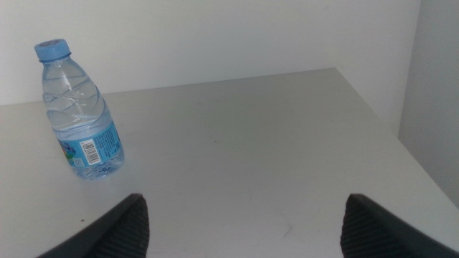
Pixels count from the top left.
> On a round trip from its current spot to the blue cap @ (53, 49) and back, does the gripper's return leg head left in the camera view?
no
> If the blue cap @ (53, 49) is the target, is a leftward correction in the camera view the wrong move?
no
